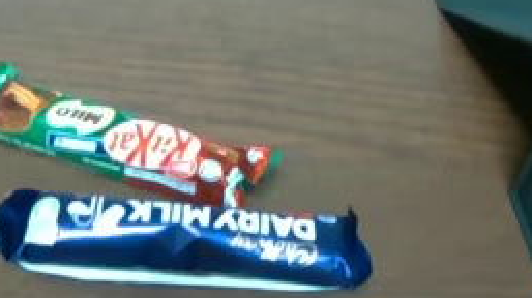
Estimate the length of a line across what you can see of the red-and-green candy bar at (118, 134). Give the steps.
Physical size ≈ 2.8 cm
Edges: (105, 175), (126, 111)
Apparent size = √((126 − 105)² + (175 − 111)²) = 67 px
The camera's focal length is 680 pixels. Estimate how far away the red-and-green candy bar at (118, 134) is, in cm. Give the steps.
Distance = focal length × physical size ÷ apparent size = 680 × 2.8 ÷ 67 = 28.4 cm
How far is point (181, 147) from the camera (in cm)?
28.4
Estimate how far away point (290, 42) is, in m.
0.392
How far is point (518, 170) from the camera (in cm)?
34.3
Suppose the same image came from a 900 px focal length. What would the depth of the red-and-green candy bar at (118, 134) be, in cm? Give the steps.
Distance = focal length × physical size ÷ apparent size = 900 × 2.8 ÷ 67 = 37.6 cm
